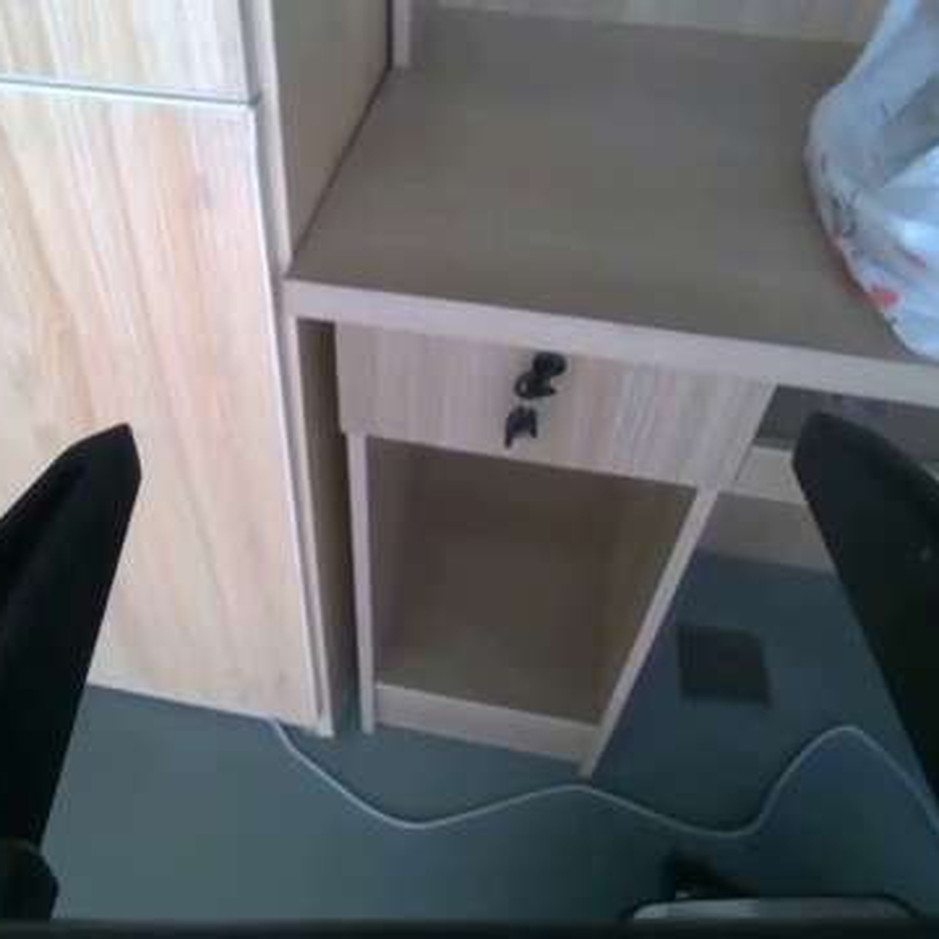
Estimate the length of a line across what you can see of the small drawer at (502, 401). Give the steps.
Real size ≈ 28.8 cm
Edges: (341, 378), (751, 438)
Size in the image = √((751 - 341)² + (438 - 378)²) = 414 px
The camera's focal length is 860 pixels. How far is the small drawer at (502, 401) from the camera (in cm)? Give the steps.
Distance = focal length × real size / size in the image = 860 × 28.8 / 414 = 59.8 cm
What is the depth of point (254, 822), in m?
1.001
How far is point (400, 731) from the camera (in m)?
1.068
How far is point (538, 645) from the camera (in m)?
1.019
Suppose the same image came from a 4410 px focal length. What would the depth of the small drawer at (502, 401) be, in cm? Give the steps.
Distance = focal length × real size / size in the image = 4410 × 28.8 / 414 = 306.8 cm
